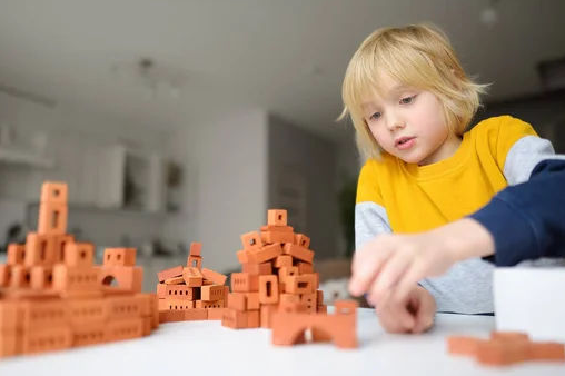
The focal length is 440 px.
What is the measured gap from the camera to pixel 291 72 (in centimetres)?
392

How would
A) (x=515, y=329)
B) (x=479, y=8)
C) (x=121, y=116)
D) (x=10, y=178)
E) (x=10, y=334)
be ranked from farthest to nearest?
(x=121, y=116)
(x=10, y=178)
(x=479, y=8)
(x=515, y=329)
(x=10, y=334)

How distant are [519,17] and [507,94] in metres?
1.55

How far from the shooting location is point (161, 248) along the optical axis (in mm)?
5248

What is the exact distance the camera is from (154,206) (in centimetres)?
491

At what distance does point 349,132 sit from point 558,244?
5324mm

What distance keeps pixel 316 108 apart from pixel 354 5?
2.03m

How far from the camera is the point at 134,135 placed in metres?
5.28

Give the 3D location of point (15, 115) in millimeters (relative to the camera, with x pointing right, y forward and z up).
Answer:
(-2479, 4056, 675)

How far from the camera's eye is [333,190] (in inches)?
246

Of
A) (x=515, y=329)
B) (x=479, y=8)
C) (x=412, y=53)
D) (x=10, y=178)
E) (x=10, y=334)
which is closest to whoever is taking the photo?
(x=10, y=334)

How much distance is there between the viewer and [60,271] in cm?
50

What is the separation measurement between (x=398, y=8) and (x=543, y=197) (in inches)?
107

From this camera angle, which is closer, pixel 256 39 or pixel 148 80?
pixel 256 39

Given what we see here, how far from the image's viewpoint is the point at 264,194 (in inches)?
187

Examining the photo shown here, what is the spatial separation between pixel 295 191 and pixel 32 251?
4.83 metres

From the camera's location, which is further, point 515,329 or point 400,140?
point 400,140

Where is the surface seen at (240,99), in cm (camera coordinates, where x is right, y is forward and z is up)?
(-43, 455, 92)

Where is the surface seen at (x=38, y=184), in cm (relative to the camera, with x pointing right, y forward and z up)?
(-223, 401, 4)

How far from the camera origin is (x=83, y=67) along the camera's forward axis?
3.65m

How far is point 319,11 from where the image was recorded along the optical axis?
292 cm

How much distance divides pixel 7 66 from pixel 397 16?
10.2 feet

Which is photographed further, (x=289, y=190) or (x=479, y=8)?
(x=289, y=190)
